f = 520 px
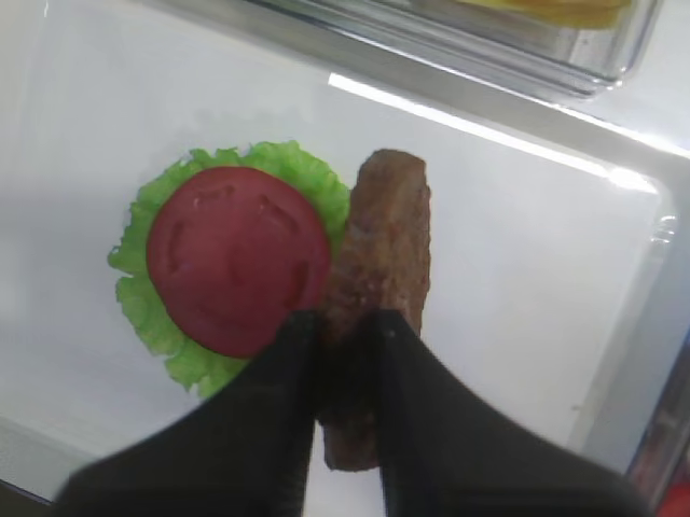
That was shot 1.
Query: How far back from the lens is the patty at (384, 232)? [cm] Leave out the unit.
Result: 12.0
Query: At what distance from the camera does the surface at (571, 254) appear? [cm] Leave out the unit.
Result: 24.7
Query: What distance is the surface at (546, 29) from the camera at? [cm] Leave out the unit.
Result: 20.5
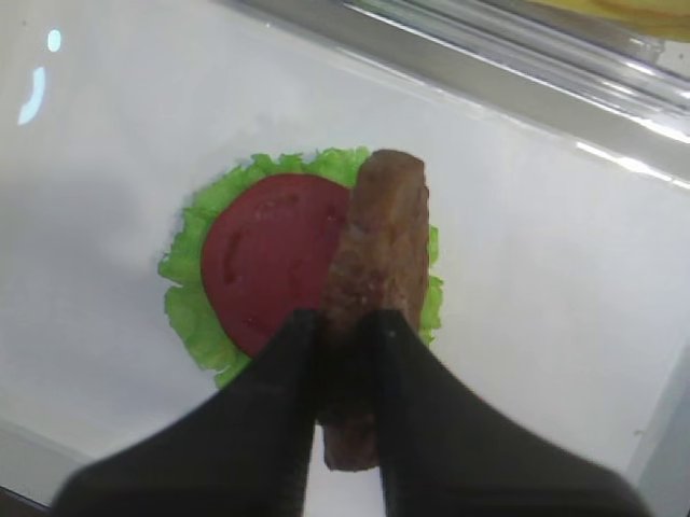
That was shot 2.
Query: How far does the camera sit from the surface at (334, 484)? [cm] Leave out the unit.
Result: 25.3
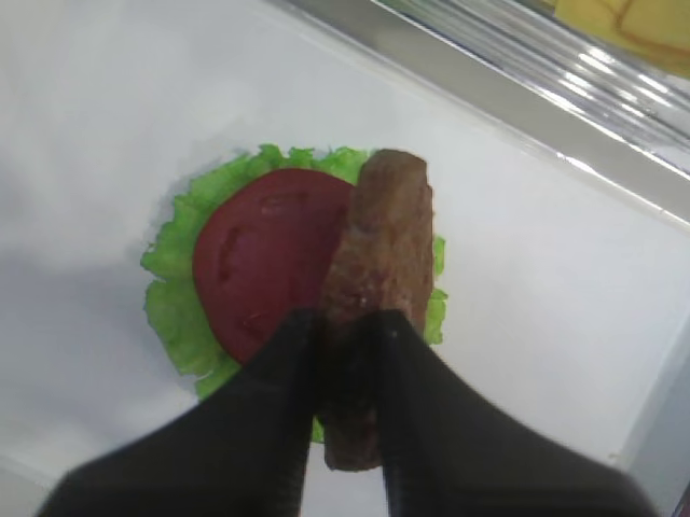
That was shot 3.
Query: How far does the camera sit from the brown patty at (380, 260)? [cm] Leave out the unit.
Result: 11.8
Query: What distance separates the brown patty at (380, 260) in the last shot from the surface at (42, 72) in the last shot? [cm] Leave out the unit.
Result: 18.2
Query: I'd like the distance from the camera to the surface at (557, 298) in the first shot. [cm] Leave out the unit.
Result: 24.9
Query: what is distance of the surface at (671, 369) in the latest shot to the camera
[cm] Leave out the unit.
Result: 24.8
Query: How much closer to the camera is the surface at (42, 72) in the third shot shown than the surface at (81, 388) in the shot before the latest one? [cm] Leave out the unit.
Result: 3.9
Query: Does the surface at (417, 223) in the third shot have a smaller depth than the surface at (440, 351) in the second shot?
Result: yes
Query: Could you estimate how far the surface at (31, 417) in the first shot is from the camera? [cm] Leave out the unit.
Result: 27.7
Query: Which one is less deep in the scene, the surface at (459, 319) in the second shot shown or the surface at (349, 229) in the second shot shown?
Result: surface at (349, 229) in the second shot shown
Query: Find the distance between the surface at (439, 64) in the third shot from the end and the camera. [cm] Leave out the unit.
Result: 22.2
